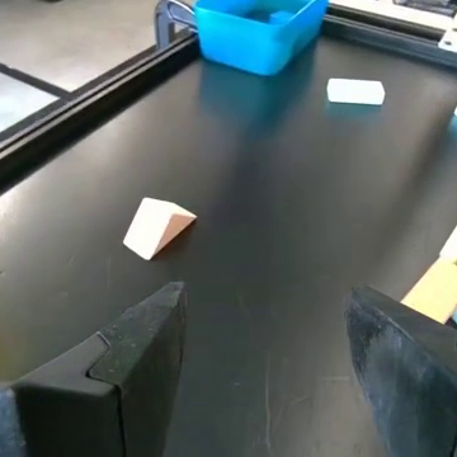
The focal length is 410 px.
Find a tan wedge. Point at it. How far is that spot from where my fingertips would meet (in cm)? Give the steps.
Where the fingertips would meet: at (270, 303), depth ≈ 11.0 cm
Tan wedge: at (156, 226), depth ≈ 31.8 cm
Ahead = object depth - fingertip depth = 31.8 - 11.0 = 20.8 cm
Right of the fingertips ≈ -6.9 cm
Down from the fingertips ≈ -2.3 cm
Straight-line distance = √(ahead² + right² + down²) = √(20.8² + (-6.9)² + (-2.3)²) = 22.0 cm
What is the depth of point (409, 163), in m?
0.41
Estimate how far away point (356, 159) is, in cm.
40.9
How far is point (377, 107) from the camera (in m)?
0.47
